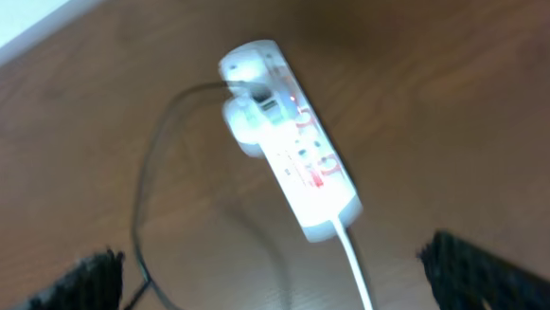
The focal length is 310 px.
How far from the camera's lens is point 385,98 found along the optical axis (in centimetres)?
33.3

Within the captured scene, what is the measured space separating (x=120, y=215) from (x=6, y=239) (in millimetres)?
183

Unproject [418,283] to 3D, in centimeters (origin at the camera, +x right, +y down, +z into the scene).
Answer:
(14.3, 12.8, 31.0)

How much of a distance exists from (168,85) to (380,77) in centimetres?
25.0

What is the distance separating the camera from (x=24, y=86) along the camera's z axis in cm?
41.8

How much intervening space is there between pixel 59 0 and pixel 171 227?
0.36 m

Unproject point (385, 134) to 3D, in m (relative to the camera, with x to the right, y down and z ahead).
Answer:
(0.117, -0.022, 0.329)

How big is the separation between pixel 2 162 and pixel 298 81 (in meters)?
0.43

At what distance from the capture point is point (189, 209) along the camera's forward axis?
358 mm

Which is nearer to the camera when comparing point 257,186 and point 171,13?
point 257,186

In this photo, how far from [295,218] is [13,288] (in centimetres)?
39.2

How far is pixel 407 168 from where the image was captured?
1.057 ft

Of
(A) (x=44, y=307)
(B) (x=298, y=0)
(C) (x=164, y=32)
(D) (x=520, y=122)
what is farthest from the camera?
(C) (x=164, y=32)

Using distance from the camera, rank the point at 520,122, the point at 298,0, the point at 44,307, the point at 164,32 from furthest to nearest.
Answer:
the point at 164,32, the point at 298,0, the point at 520,122, the point at 44,307

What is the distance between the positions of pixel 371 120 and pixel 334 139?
1.72 inches

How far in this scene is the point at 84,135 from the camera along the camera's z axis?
39.3 centimetres

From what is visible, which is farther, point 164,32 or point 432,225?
point 164,32

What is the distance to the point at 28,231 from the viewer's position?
397 millimetres

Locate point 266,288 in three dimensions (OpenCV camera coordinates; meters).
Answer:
(-0.009, 0.146, 0.336)

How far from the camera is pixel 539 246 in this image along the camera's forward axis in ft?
0.96

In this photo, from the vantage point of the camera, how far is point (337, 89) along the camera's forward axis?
341mm

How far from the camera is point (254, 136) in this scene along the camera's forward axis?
0.30m
